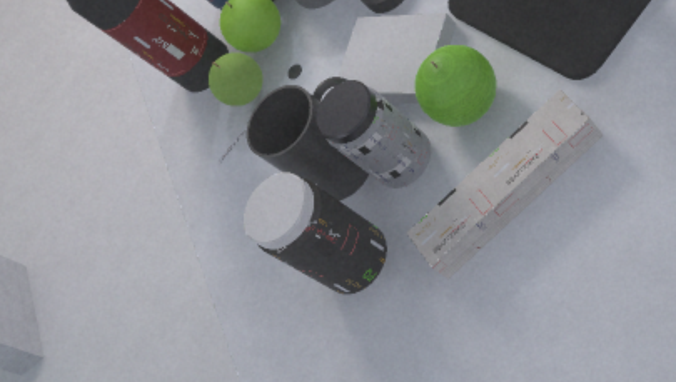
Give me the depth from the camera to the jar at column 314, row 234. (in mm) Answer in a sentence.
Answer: The camera is separated from the jar at column 314, row 234 by 914 millimetres.
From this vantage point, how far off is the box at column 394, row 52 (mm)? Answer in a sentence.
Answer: The z-distance from the camera to the box at column 394, row 52 is 1082 millimetres.
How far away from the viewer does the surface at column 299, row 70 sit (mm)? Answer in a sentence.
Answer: The surface at column 299, row 70 sits 1188 millimetres from the camera.
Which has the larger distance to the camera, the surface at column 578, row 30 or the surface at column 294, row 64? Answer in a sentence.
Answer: Of the surface at column 578, row 30 and the surface at column 294, row 64, the one sitting further away is the surface at column 294, row 64.
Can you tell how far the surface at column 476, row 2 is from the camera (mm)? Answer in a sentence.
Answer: From the viewpoint of this photo, the surface at column 476, row 2 is 1061 millimetres away.
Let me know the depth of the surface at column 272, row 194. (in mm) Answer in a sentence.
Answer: In camera coordinates, the surface at column 272, row 194 has a depth of 930 millimetres.
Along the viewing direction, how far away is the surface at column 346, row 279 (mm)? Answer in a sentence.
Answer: The z-distance from the camera to the surface at column 346, row 279 is 974 millimetres.
